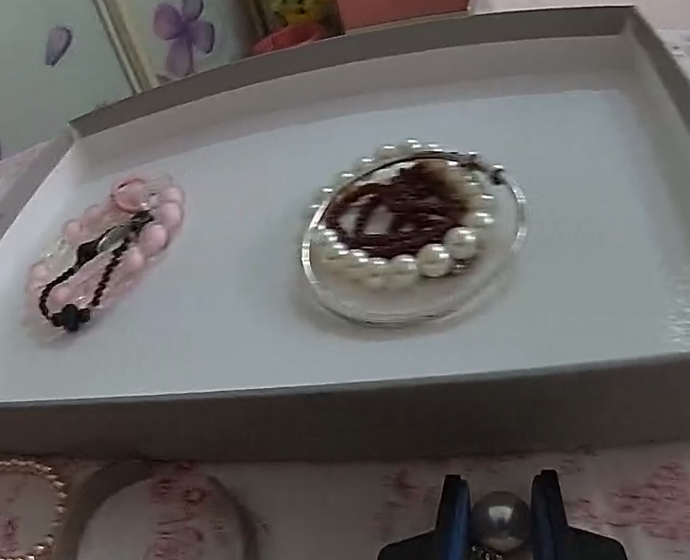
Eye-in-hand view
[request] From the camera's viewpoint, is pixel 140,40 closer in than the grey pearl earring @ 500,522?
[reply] no
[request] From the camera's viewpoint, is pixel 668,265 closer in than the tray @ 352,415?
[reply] no
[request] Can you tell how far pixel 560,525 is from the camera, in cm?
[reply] It's about 9.0 cm away.
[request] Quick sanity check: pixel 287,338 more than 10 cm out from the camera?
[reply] yes
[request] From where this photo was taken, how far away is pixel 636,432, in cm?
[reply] About 11.2 cm.
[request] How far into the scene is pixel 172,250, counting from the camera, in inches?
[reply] Its depth is about 9.4 in.
